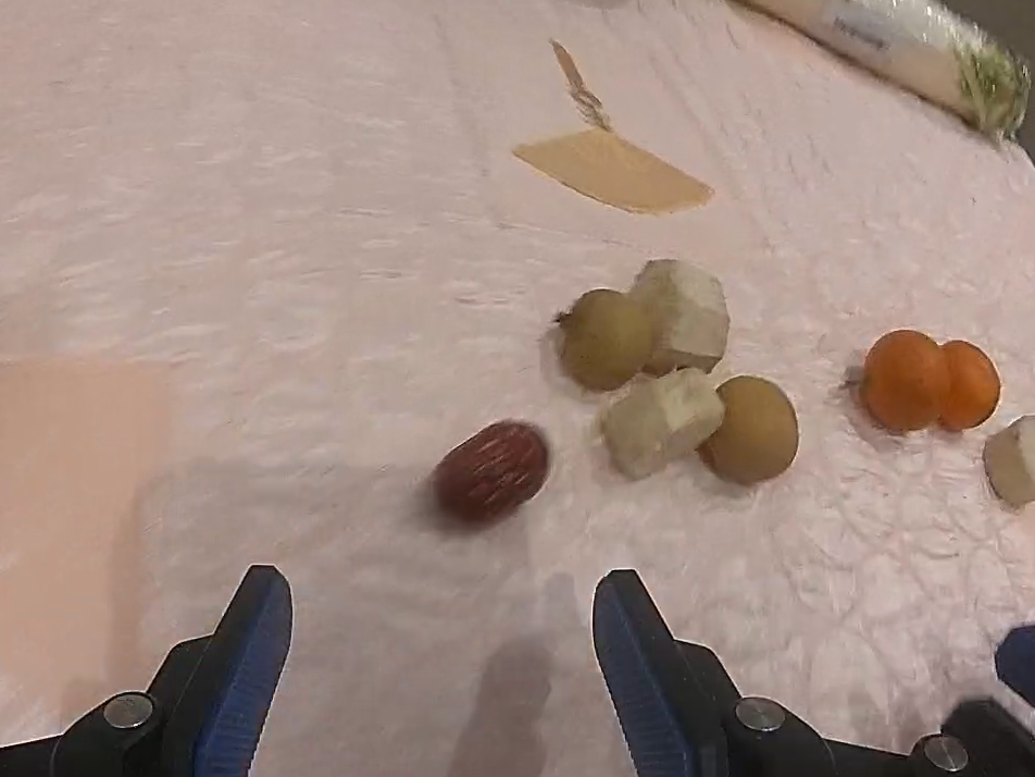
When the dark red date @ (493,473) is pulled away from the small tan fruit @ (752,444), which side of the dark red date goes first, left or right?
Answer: Left.
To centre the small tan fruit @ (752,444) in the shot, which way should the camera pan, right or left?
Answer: Right.
